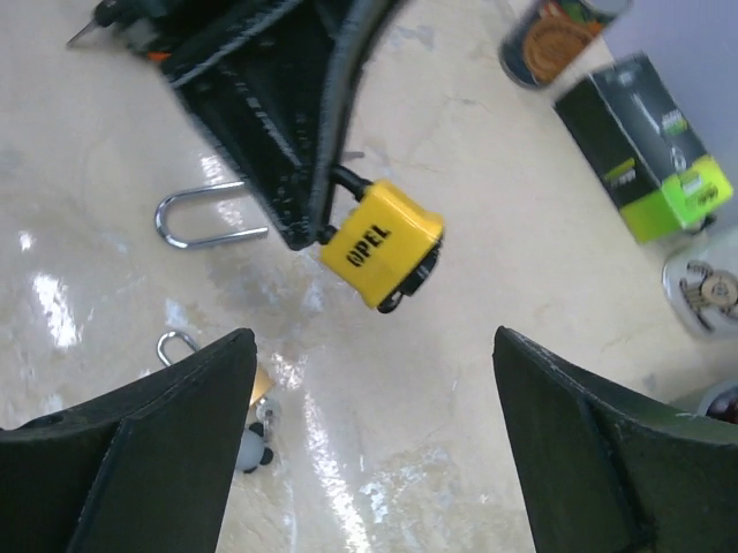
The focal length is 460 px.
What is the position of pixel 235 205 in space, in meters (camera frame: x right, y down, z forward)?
(-0.114, -0.062, 0.362)

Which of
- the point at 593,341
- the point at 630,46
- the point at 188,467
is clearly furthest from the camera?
the point at 630,46

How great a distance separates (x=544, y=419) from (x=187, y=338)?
28.4 centimetres

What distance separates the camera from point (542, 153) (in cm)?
47.4

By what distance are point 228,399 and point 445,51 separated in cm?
45.6

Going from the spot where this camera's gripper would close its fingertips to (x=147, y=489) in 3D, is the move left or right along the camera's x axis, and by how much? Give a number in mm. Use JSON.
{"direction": "left", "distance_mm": 39}

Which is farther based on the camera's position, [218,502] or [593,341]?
[593,341]

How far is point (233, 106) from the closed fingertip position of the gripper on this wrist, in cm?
10.2

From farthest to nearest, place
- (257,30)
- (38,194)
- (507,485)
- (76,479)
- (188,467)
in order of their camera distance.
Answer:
(507,485) > (38,194) > (257,30) > (188,467) > (76,479)

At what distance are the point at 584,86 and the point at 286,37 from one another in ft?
1.316

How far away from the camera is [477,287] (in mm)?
410

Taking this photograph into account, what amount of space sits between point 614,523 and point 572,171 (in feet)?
1.537

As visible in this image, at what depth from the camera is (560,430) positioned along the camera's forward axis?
9.4cm

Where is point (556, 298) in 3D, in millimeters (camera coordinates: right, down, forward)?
(171, 15, 433)

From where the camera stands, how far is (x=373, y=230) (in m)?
0.186

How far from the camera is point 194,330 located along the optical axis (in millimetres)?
330

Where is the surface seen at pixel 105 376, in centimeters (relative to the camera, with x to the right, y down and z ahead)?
(-18.5, 6.3, 30.6)

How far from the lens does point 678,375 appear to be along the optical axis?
1.493ft

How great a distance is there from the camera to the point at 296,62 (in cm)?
16.0

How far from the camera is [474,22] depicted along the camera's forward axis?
19.39 inches

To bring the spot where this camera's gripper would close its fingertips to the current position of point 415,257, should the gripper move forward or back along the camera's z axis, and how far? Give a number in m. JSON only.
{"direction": "forward", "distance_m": 0.036}

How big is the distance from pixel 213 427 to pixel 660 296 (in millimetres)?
497

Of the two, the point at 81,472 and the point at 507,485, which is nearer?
the point at 81,472

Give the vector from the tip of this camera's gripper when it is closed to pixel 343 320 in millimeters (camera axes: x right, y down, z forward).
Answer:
(-27, 12, 216)

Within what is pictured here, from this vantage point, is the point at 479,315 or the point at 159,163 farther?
the point at 479,315

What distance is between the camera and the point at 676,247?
0.495 meters

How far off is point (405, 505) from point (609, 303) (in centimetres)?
28.0
